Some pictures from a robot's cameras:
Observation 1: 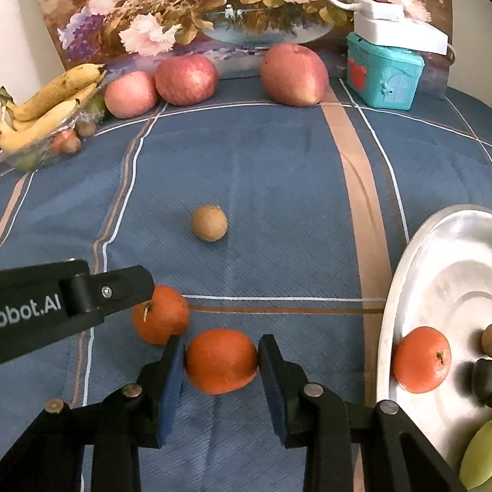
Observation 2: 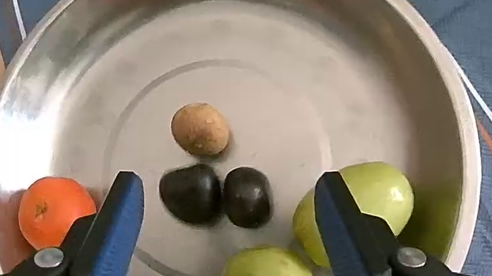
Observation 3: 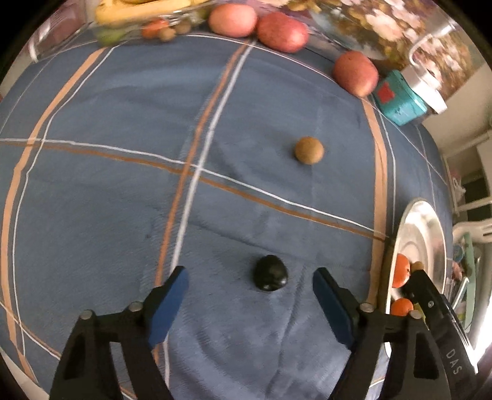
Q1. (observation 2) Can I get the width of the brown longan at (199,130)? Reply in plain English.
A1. Approximately 3.0 cm.

